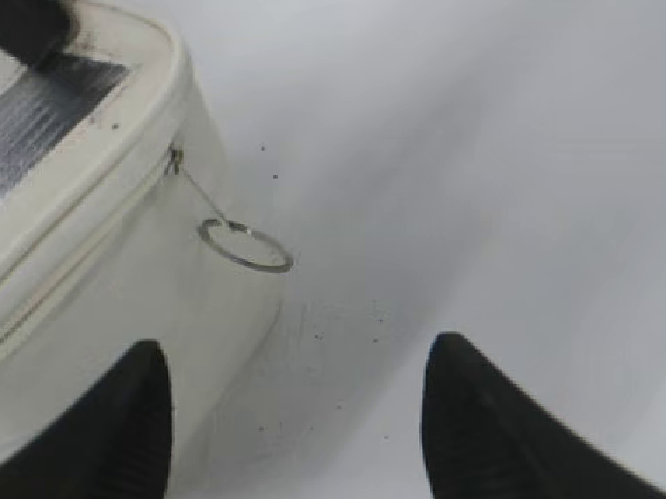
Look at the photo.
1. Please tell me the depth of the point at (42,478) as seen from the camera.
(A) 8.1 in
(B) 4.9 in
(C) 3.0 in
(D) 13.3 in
C
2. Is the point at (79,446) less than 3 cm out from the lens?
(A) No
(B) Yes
A
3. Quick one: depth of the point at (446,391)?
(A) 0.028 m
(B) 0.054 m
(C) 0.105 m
C
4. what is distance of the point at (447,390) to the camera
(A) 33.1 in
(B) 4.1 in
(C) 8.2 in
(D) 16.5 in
B
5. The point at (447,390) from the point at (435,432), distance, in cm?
1.2 cm
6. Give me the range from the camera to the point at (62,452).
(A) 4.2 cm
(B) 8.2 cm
B
